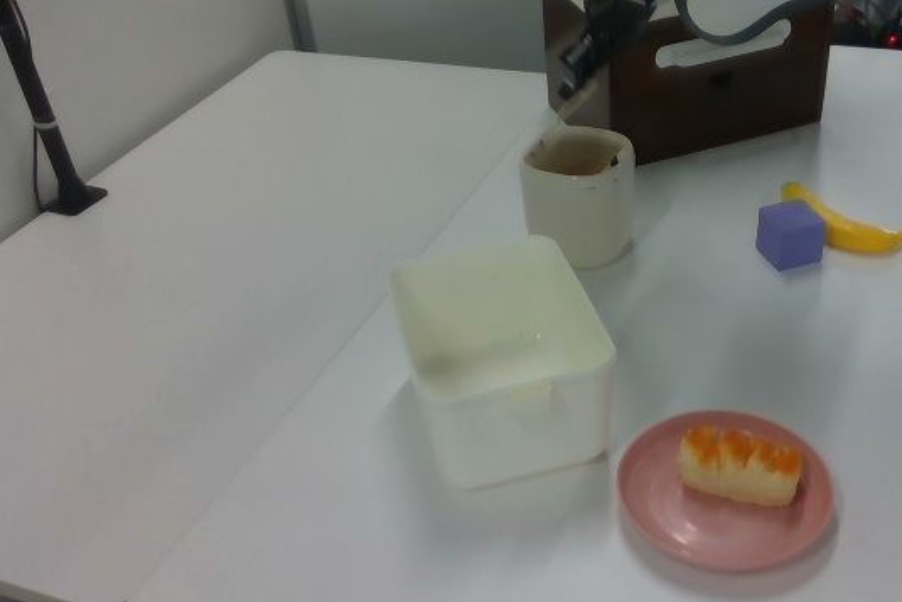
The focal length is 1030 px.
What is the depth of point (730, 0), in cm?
93.5
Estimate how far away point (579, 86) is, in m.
1.216
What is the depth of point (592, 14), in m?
1.114
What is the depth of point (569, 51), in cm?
113.7
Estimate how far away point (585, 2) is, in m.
1.123
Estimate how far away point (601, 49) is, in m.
1.155
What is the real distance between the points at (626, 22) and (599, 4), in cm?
3.5
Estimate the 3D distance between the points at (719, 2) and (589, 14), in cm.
21.5
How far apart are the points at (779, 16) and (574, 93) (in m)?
0.334
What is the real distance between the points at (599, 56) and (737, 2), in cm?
25.3
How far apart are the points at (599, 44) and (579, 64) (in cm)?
3.5
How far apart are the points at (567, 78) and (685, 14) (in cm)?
26.0
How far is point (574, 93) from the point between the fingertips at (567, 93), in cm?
1.7
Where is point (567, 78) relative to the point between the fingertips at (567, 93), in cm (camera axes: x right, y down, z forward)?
-0.1, -1.2, -3.0
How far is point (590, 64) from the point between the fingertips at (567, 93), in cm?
7.1
